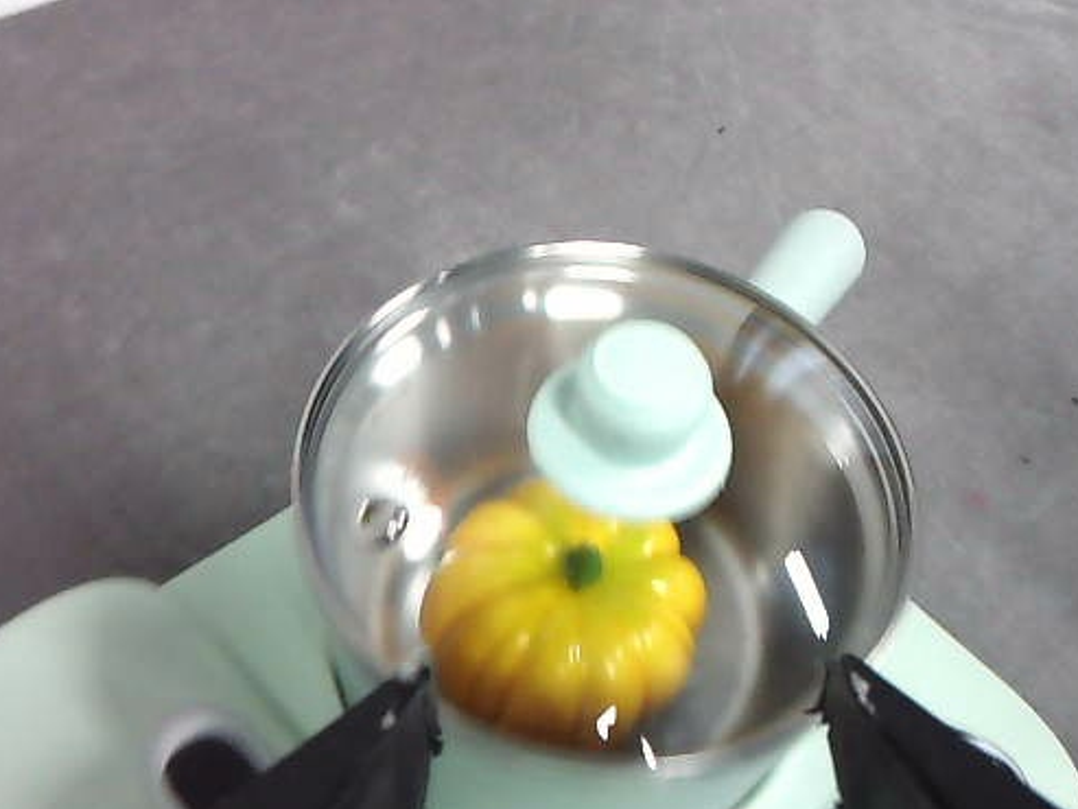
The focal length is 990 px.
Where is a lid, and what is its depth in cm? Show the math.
Location: (606, 455)
Edges: (578, 361), (702, 508)
Span in the image = √((702 − 578)² + (508 − 361)²) = 192 px
Actual span ≈ 4.5 cm
Depth = focal length × actual span / span in the image = 990 × 4.5 / 192 = 23.2 cm
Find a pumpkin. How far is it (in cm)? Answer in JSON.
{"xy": [565, 635], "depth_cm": 26.7}
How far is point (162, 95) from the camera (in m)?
0.51
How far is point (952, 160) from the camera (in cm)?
59.0
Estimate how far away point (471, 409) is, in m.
0.30
